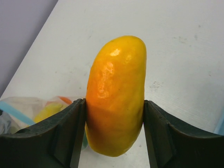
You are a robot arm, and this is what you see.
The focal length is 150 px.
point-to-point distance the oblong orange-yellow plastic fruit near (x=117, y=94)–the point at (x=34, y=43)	69 centimeters
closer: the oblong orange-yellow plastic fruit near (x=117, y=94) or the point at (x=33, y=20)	the oblong orange-yellow plastic fruit near (x=117, y=94)
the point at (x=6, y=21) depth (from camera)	60 centimeters
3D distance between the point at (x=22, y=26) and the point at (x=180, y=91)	67 centimeters
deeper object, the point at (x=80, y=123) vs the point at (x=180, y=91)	the point at (x=180, y=91)
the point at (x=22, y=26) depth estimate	65 centimeters
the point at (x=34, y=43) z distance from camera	68 centimeters
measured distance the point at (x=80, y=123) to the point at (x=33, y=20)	71 centimeters
